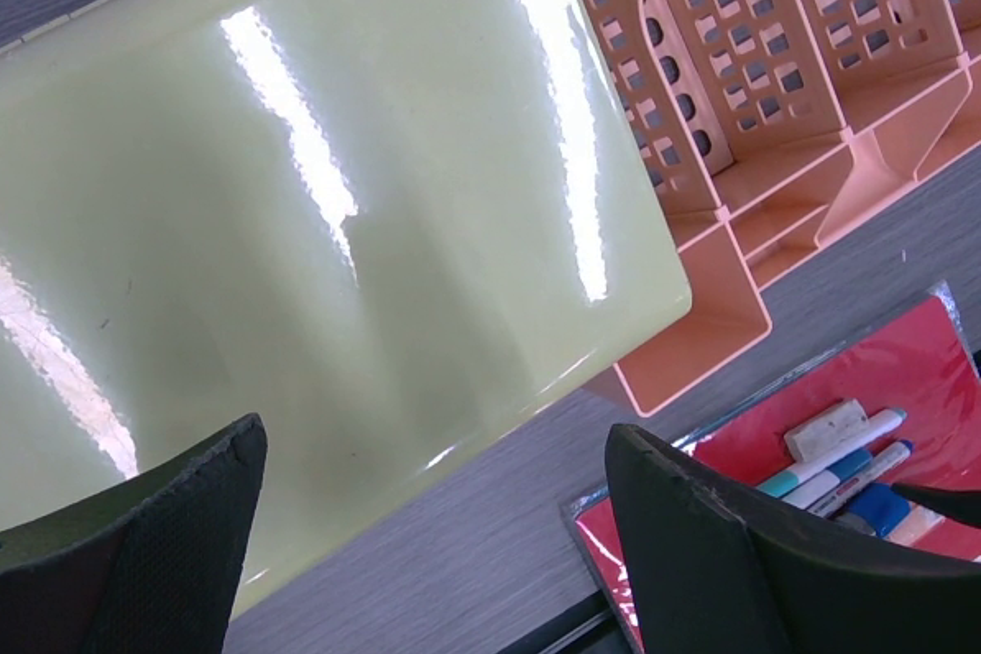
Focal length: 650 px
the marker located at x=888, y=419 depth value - 42.6cm
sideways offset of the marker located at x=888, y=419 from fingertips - right by 29.3cm
